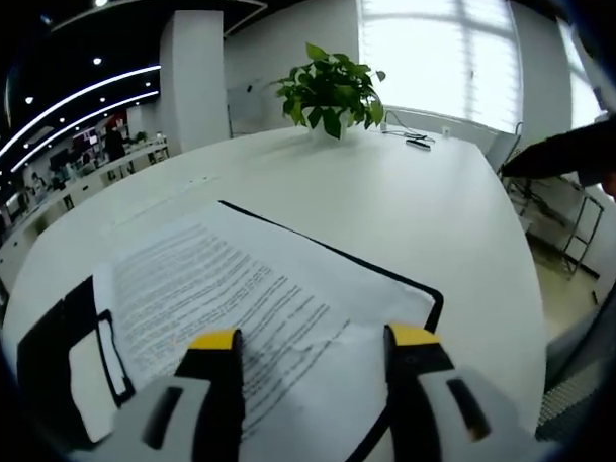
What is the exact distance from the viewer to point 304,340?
11.3cm

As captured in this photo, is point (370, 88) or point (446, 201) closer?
point (446, 201)

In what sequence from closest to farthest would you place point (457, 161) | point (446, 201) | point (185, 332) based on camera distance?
point (185, 332) → point (446, 201) → point (457, 161)

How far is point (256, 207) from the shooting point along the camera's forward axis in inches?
11.23

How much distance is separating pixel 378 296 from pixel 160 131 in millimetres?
7004

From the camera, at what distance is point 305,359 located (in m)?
0.103

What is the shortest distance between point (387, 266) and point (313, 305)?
3.26 inches

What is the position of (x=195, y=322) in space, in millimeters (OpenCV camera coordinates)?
(-78, 63, 123)

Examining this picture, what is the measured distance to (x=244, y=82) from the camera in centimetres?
273.0

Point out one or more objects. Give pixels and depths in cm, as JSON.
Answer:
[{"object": "page", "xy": [220, 283], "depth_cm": 15.6}]

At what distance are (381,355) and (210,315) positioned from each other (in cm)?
11.3

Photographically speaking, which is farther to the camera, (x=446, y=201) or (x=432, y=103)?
(x=432, y=103)

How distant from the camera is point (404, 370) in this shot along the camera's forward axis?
0.064 meters

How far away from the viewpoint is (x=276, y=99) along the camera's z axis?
2.496 metres

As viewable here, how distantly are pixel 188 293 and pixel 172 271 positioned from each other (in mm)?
40

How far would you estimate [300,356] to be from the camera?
104mm

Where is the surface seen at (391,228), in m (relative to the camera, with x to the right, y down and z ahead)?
(0.095, -0.002, 0.228)

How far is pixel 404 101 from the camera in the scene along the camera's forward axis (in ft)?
5.647
